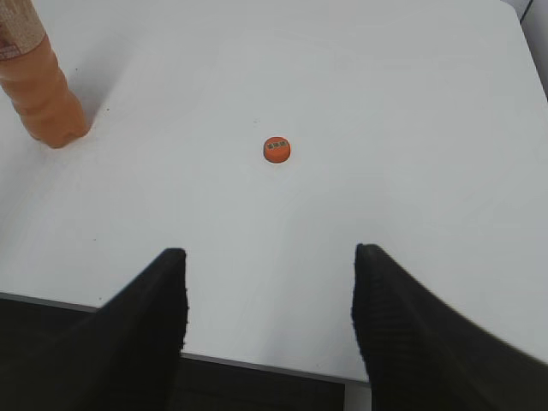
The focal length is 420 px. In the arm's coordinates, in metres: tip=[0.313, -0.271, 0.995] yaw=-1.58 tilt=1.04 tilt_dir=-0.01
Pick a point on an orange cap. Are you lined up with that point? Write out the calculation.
Orange cap: at (276, 150)
Spot straight below the gripper: (264, 405)
Error right in the picture ≈ 0.014 m
Error up in the picture ≈ 0.238 m
Picture right, in the arm's axes = (cos(yaw), sin(yaw)) = (cos(-1.58), sin(-1.58)) = (-0.009, -1.000)
Picture up, in the arm's axes = (-sin(yaw), cos(yaw)) = (1.000, -0.009)
Move = error right * picture right + error up * picture up = 0.014 * (-0.009, -1.000) + 0.238 * (1.000, -0.009) = (0.238, -0.016) m
Goal = tip + move = (0.313, -0.271) + (0.238, -0.016) = (0.551, -0.287) m
Distance to move = sqrt(0.238^2 + (-0.016)^2) = 0.239 m
Lined up (within 0.02 m)? 0.239 >= 0.02, so no
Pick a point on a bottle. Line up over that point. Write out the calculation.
Bottle: at (32, 80)
Spot straight below the gripper: (264, 405)
Error right in the picture ≈ -0.212 m
Error up in the picture ≈ 0.262 m
Picture right, in the arm's axes = (cos(yaw), sin(yaw)) = (cos(-1.58), sin(-1.58)) = (-0.009, -1.000)
Picture up, in the arm's axes = (-sin(yaw), cos(yaw)) = (1.000, -0.009)
Move = error right * picture right + error up * picture up = -0.212 * (-0.009, -1.000) + 0.262 * (1.000, -0.009) = (0.264, 0.210) m
Goal = tip + move = (0.313, -0.271) + (0.264, 0.210) = (0.577, -0.061) m
Distance to move = sqrt(0.264^2 + 0.210^2) = 0.337 m
Lined up before the move (within 0.02 m)? 0.337 >= 0.02, so no
